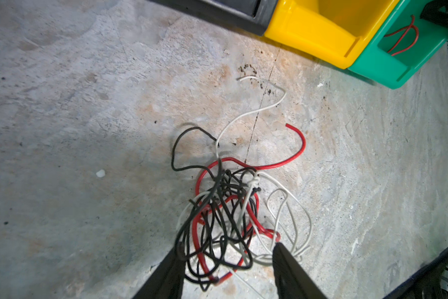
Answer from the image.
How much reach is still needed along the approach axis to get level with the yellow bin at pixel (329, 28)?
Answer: 14.4 centimeters
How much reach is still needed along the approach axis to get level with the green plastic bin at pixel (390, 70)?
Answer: 18.2 centimeters
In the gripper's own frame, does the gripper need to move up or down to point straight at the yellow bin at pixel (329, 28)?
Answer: up
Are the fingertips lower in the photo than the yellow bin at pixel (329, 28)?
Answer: yes
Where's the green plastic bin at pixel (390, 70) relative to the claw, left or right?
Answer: right
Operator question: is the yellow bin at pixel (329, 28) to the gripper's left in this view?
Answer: no
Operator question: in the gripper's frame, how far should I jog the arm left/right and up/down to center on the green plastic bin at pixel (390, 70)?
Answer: right by 21.9 centimeters, up by 8.1 centimeters
